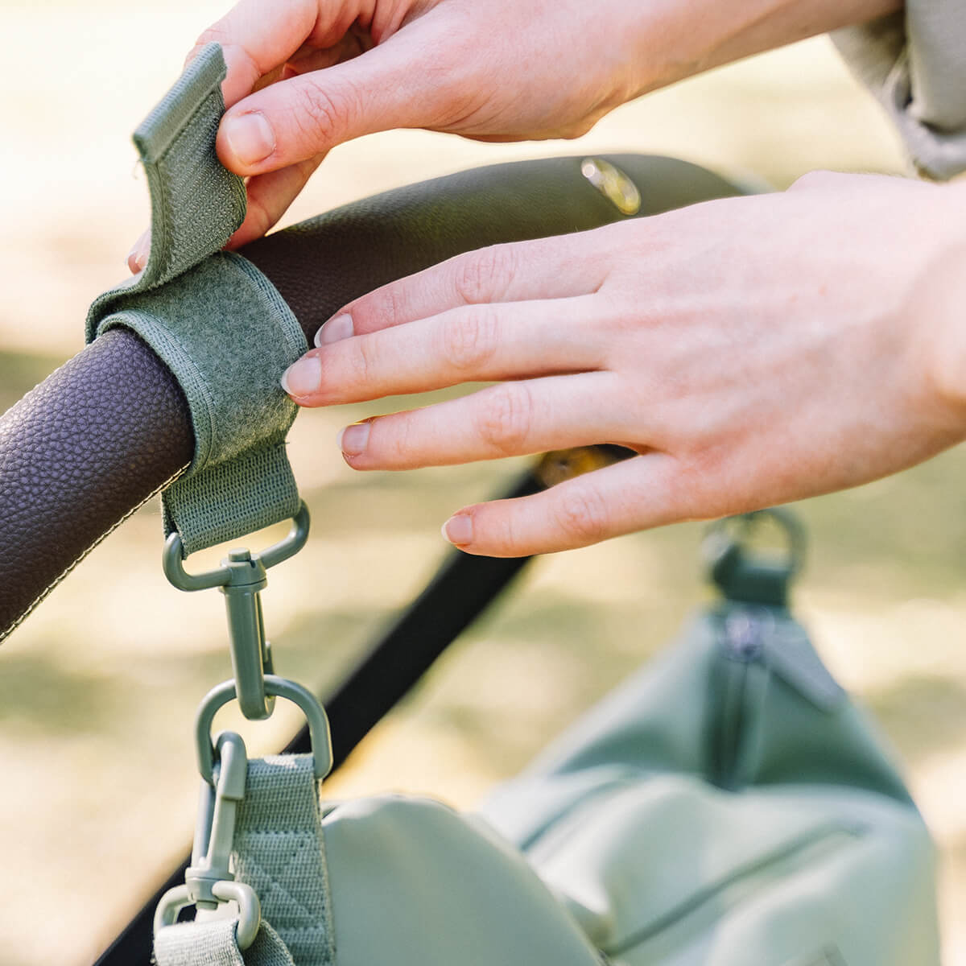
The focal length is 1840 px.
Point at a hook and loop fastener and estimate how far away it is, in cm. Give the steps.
Location: (211, 322)
Opposite edges: (187, 67), (241, 534)
Apparent size = √((241 - 187)² + (534 - 67)²) = 470 px
Real size ≈ 10.8 cm
Distance = focal length × real size / apparent size = 1840 × 10.8 / 470 = 42.3 cm
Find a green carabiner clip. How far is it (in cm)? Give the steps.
Location: (216, 849)
Opposite edges: (208, 911), (230, 731)
Apparent size = √((230 - 208)² + (911 - 731)²) = 181 px
Real size ≈ 4.3 cm
Distance = focal length × real size / apparent size = 1840 × 4.3 / 181 = 43.7 cm
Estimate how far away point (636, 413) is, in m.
0.456
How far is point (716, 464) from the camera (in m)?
0.457
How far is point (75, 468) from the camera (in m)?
0.395
